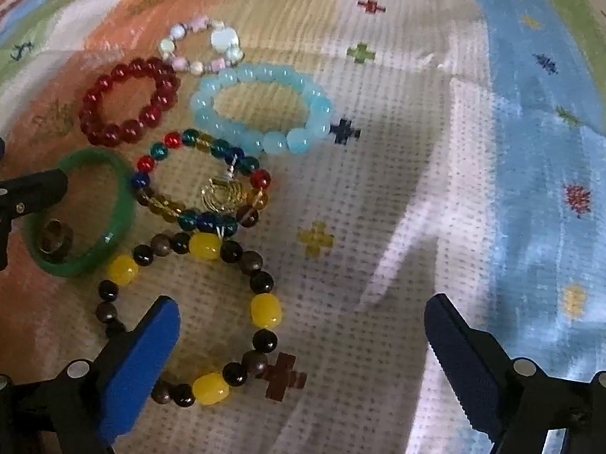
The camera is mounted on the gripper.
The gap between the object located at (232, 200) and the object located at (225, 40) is 0.042 metres.
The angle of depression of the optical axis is 70°.
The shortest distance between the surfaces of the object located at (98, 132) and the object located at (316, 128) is 0.012 metres.
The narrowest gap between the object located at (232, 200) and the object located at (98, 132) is 0.013 metres.
